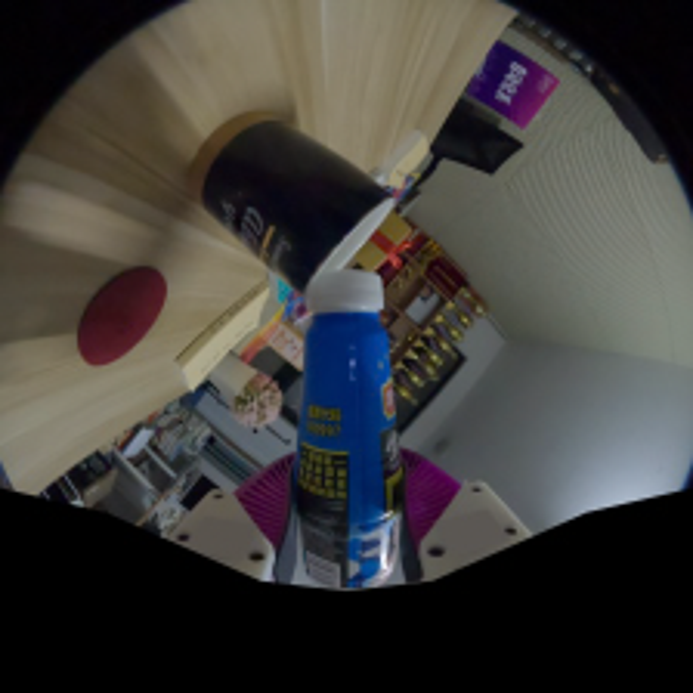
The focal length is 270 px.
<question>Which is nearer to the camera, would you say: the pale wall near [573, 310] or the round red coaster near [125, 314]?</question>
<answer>the round red coaster</answer>
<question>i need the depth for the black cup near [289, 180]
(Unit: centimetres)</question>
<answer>approximately 10.9 centimetres</answer>
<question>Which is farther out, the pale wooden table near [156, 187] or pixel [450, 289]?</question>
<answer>pixel [450, 289]</answer>
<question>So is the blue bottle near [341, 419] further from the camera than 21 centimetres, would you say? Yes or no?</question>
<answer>no</answer>
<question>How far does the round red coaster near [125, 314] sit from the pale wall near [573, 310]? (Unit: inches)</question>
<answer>approximately 114.4 inches</answer>
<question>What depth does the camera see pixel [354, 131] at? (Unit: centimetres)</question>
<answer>approximately 23.0 centimetres</answer>
